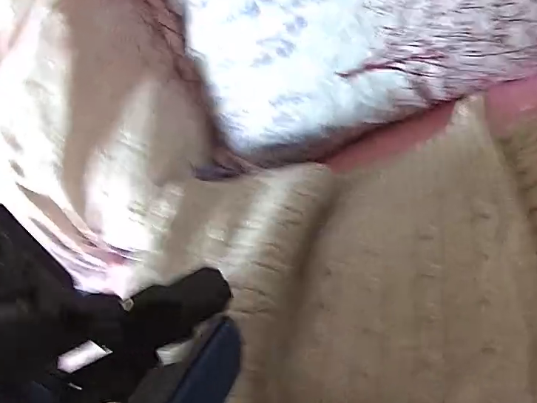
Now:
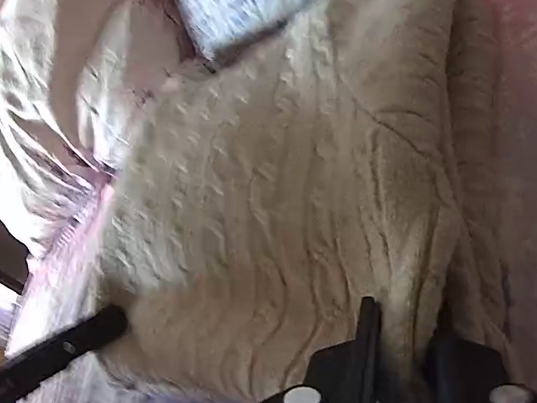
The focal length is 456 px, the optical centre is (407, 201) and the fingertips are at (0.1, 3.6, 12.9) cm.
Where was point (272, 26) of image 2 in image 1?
[318, 131]
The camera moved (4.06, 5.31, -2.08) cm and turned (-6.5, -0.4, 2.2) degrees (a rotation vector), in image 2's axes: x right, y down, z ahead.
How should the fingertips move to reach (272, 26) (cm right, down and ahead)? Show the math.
In image 1: (318, 131)
Lens distortion: too large to triangulate
Depth ≈ 31.3 cm
Right of the camera ≈ -10.1 cm
Down from the camera ≈ -13.1 cm
Offset = (right, down, depth) - fingertips = (-10.1, -13.1, 31.3) - (0.1, 3.6, 12.9) = (-10.2, -16.7, 18.4) cm
Between the fingers? no
